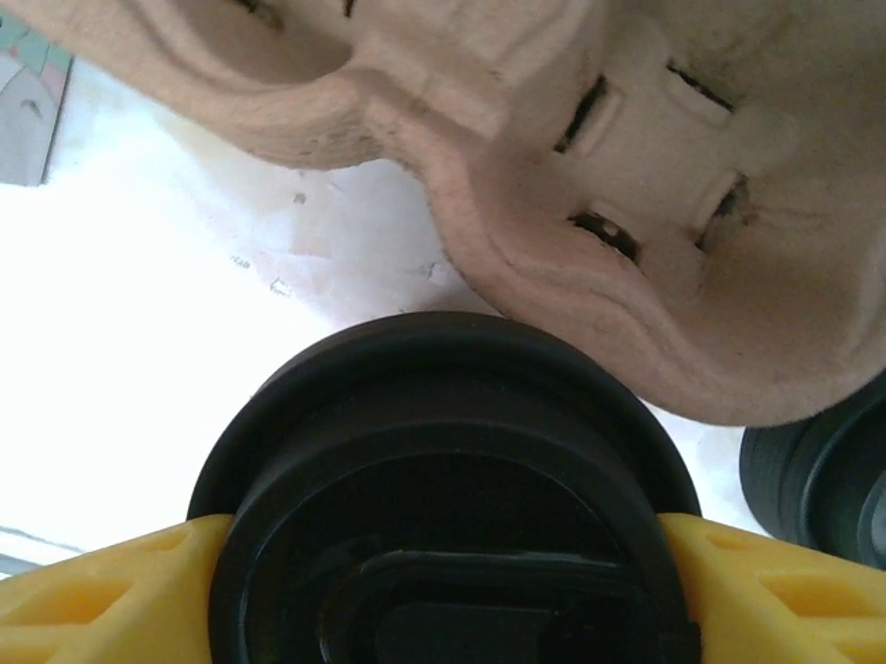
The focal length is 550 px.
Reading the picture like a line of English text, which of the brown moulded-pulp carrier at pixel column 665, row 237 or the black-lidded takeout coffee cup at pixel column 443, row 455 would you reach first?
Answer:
The black-lidded takeout coffee cup
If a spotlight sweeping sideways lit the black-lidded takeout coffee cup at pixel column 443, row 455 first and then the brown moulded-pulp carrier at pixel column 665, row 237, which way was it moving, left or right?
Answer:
Right
